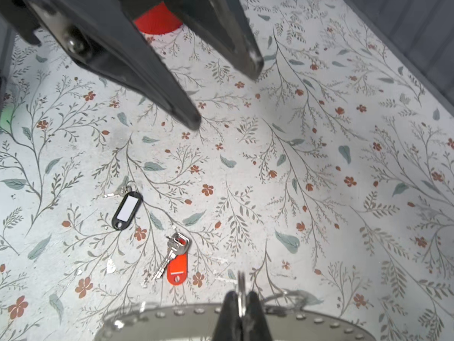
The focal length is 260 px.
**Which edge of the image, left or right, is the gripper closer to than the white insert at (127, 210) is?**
right

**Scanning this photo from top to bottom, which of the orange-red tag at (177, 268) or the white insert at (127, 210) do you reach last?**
the orange-red tag

